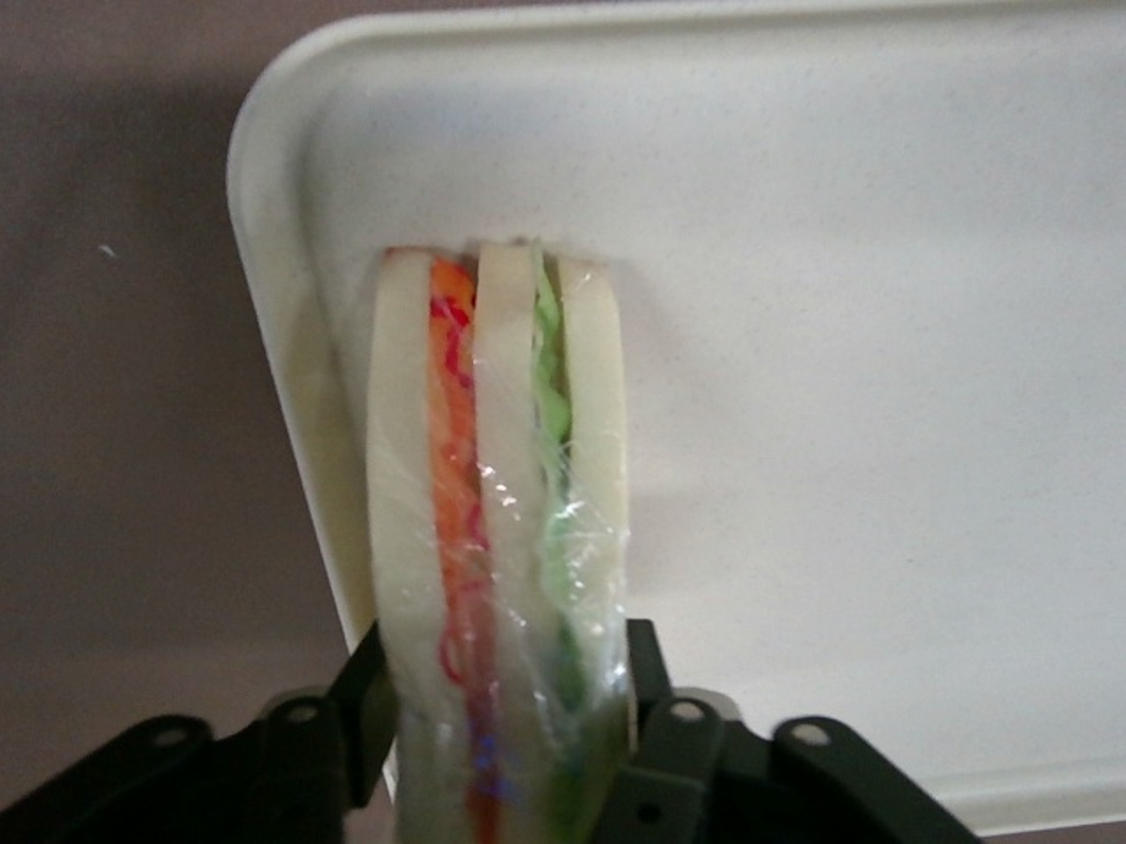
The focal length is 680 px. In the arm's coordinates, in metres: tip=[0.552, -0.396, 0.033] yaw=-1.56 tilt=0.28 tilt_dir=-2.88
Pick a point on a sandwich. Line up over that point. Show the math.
Sandwich: pixel (502, 563)
Where the gripper would land: (517, 649)
Offset right in the picture ≈ -0.002 m
Offset up in the picture ≈ 0.045 m
Picture right, in the arm's axes = (cos(yaw), sin(yaw)) = (cos(-1.56), sin(-1.56)) = (0.011, -1.000)
Picture up, in the arm's axes = (-sin(yaw), cos(yaw)) = (1.000, 0.011)
Move = offset right * picture right + offset up * picture up = -0.002 * (0.011, -1.000) + 0.045 * (1.000, 0.011) = (0.045, 0.002) m
New position = tip + move = (0.552, -0.396) + (0.045, 0.002) = (0.597, -0.394) m
Distance to move = sqrt(0.045^2 + 0.002^2) = 0.045 m
Lined up already (within 0.02 m)? 0.045 >= 0.02, so no
